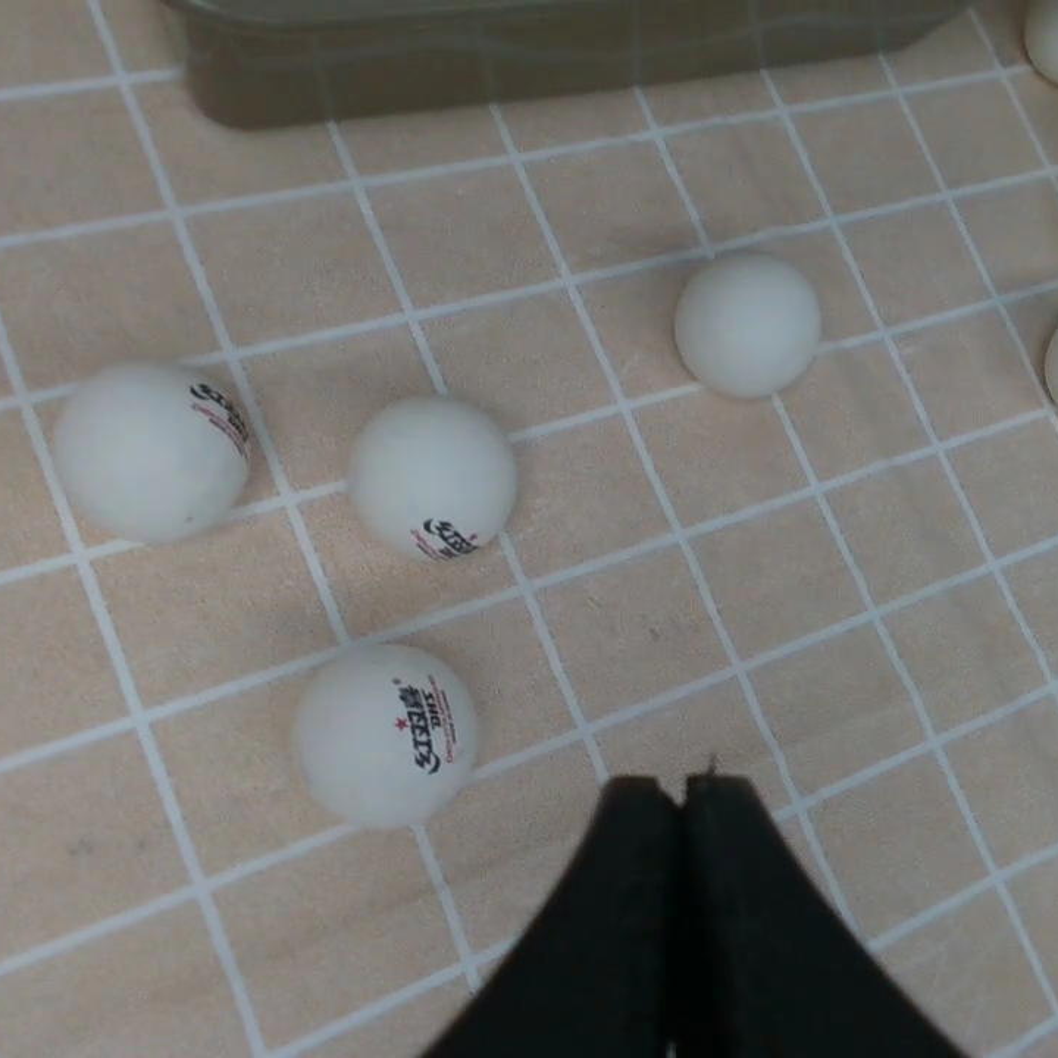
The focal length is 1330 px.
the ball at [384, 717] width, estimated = 39 millimetres
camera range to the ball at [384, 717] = 278 millimetres
